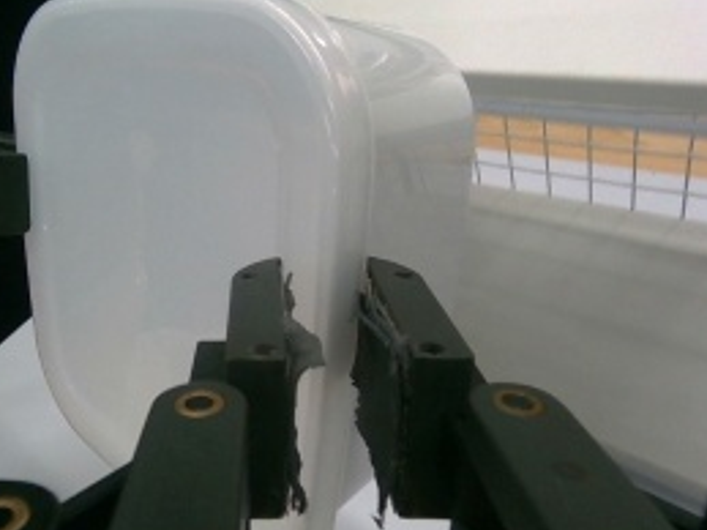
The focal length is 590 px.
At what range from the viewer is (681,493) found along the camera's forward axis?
0.878 feet

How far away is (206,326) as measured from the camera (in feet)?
0.440

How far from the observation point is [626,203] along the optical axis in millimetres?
387

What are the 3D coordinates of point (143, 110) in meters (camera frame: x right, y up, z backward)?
(-0.047, 0.035, -0.129)

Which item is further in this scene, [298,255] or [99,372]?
[99,372]

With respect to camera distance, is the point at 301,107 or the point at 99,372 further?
the point at 99,372

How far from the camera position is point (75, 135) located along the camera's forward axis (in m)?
0.151

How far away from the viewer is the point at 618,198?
0.392 m

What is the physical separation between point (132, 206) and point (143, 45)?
1.65 inches

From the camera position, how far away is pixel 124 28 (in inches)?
4.85

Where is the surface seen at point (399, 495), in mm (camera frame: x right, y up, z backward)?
(6, -31, -80)

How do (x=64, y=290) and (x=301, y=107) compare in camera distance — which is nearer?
(x=301, y=107)

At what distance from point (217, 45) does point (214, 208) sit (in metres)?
0.034

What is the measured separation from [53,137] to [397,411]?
13.0 cm

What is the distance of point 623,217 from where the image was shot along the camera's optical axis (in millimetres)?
380

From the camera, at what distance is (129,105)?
0.432ft

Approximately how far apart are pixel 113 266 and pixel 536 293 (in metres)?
0.263

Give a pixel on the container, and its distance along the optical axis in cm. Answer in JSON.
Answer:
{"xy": [159, 195], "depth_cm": 13.7}
